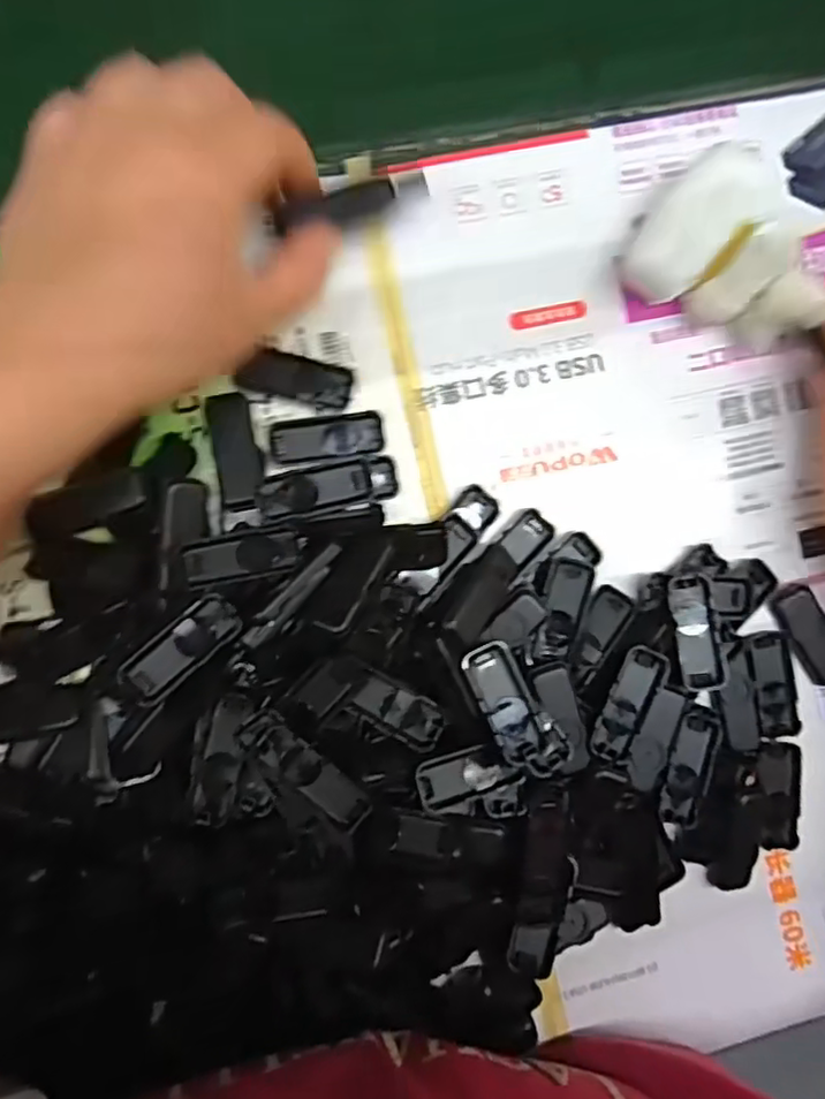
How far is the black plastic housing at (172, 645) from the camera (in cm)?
25.8
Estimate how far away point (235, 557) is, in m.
0.259
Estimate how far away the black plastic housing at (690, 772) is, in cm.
29.5
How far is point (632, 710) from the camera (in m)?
0.280
